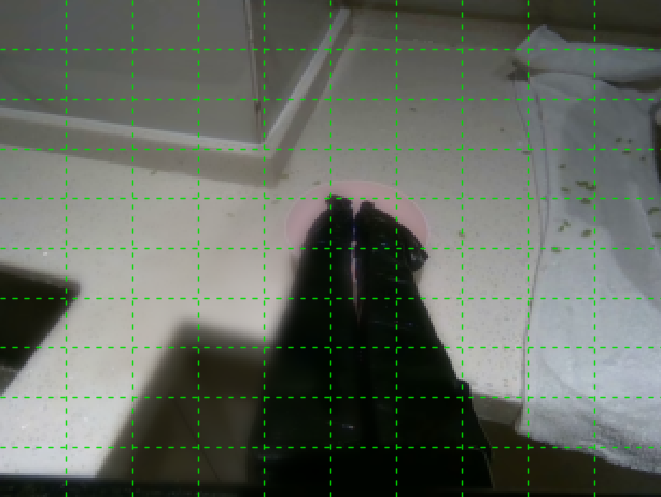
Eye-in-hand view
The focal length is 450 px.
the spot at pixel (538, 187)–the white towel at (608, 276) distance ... 5.0 inches.
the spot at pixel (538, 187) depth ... 19.9 inches.
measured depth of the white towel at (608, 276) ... 16.5 inches.
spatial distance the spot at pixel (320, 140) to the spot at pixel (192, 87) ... 6.9 inches.
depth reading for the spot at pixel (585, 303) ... 15.7 inches.
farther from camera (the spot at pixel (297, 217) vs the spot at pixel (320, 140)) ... The spot at pixel (320, 140).
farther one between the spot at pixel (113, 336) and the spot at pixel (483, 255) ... The spot at pixel (483, 255).
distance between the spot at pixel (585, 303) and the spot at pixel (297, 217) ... 10.3 inches.
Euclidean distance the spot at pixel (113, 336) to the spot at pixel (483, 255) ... 13.4 inches.
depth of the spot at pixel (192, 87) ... 17.4 inches.
